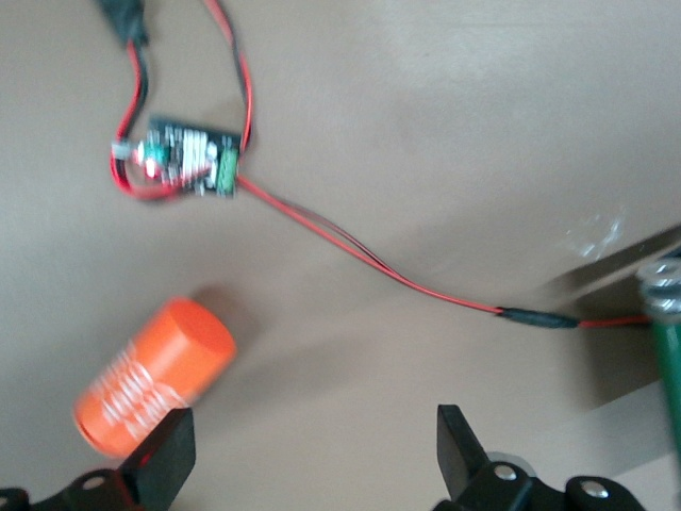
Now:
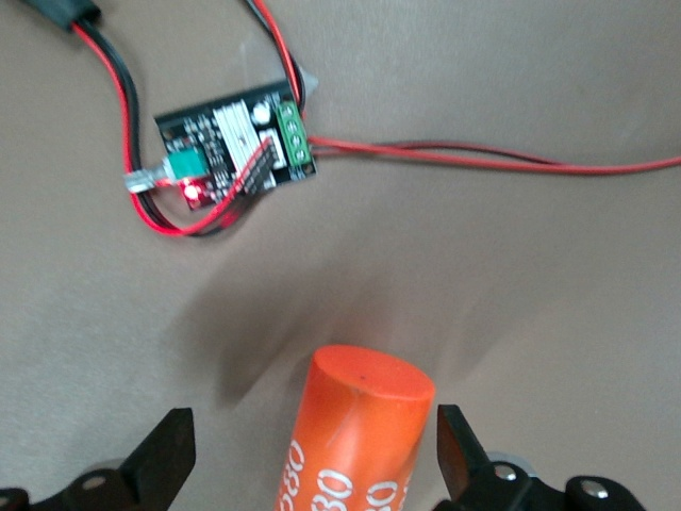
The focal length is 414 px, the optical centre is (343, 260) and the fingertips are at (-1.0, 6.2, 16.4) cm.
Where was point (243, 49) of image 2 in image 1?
[223, 100]
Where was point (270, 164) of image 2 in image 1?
[205, 180]
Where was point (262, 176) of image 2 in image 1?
[196, 185]
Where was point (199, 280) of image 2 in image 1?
[131, 225]
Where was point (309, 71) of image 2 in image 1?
[258, 132]
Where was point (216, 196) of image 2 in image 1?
[165, 182]
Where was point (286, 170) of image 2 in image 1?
[214, 189]
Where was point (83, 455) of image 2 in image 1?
out of view
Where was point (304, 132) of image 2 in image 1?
[234, 172]
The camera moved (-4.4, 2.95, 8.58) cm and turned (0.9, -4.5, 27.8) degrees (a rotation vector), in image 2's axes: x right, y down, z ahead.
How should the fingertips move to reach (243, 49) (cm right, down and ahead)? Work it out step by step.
Same point in image 1: (223, 100)
Lens distortion: small
Without the rotation = (223, 100) rotated by (-0.9, 4.5, -27.8) degrees = (200, 176)
Shift in y = 176 − 49 = 127 px
Pixels from centre = 176 − 260 = -84 px
Depth = (focal length × move down − pixels from centre × move ahead) / shift = (414 × 2.95 − (-84) × 8.58) / 127 = (1221.3 − (-720.72)) / 127 = 1942.02 / 127 = 15.3 cm
Right of the camera = (x − centre x) × depth / focal length = (243 − 343) × 15.3 / 414 = -3.7 cm
Down from the camera = (y − centre y) × depth / focal length = (49 − 260) × 15.3 / 414 = -7.8 cm
Offset = (right, down, depth) − fingertips = (-3.7, -7.8, 15.3) − (-1.0, 6.2, 16.4) = (-2.7, -14.0, -1.1) cm
Would closing now pinch that exact spot? no
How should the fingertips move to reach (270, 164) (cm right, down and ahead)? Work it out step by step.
Same point in image 1: (205, 180)
Lens distortion: small
Without the rotation = (205, 180) rotated by (-0.9, 4.5, -27.8) degrees = (220, 252)
Shift in y = 252 − 164 = 88 px
Pixels from centre = 252 − 260 = -8 px
Depth = (focal length × move down − pixels from centre × move ahead) / shift = (414 × 2.95 − (-8) × 8.58) / 88 = (1221.3 − (-68.64)) / 88 = 1289.94 / 88 = 14.7 cm
Right of the camera = (x − centre x) × depth / focal length = (270 − 343) × 14.7 / 414 = -2.6 cm
Down from the camera = (y − centre y) × depth / focal length = (164 − 260) × 14.7 / 414 = -3.4 cm
Offset = (right, down, depth) − fingertips = (-2.6, -3.4, 14.7) − (-1.0, 6.2, 16.4) = (-1.6, -9.6, -1.7) cm
Would closing now pinch that exact spot? no
